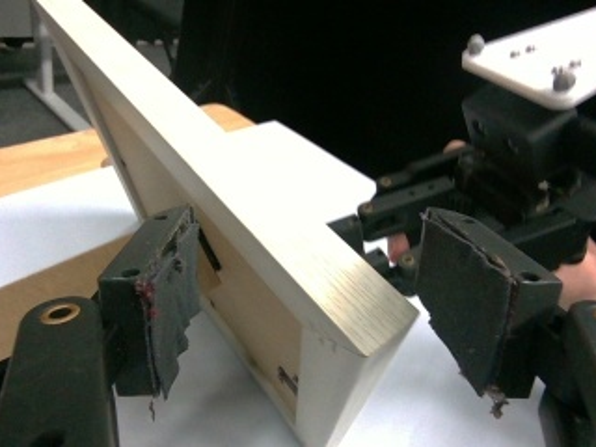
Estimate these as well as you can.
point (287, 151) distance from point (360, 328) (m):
0.479
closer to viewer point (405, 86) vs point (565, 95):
point (565, 95)
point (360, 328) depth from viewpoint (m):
0.098
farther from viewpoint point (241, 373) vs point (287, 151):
point (287, 151)
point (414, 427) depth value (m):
0.296
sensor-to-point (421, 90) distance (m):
0.977
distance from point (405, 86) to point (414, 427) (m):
0.877
